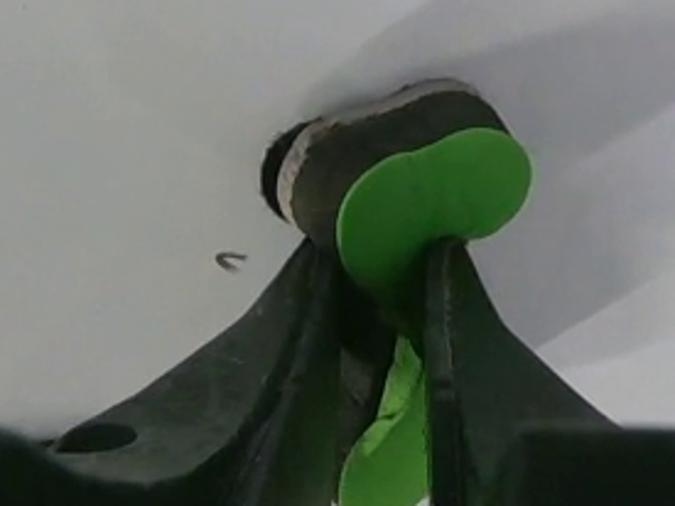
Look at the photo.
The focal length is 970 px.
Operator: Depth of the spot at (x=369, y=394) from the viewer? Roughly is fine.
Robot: 148 mm
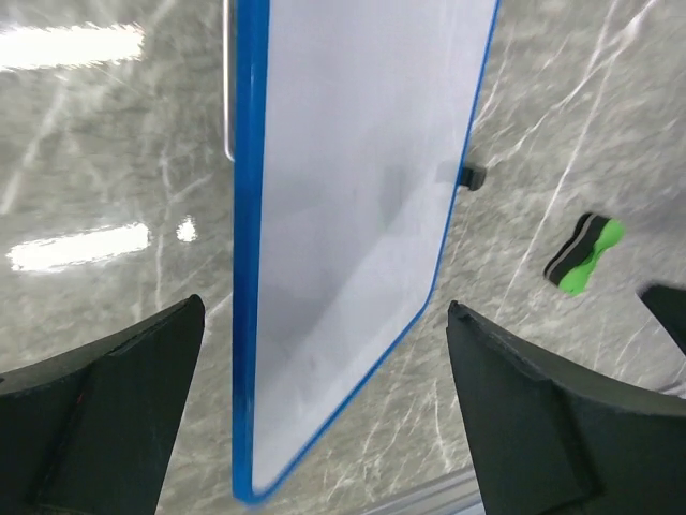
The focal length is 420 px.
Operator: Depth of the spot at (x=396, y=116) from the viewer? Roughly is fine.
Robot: 179 mm
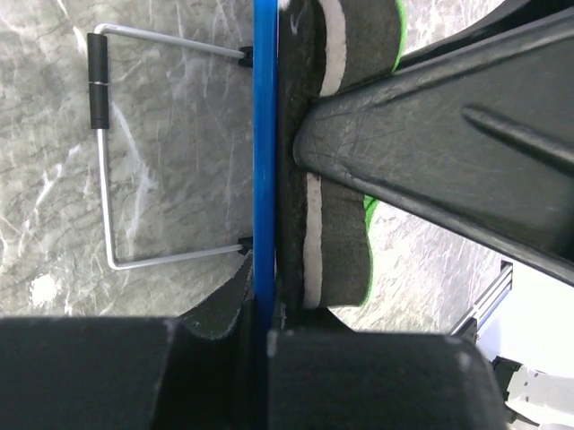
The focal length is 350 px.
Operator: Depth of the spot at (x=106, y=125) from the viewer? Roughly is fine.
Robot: 215 mm
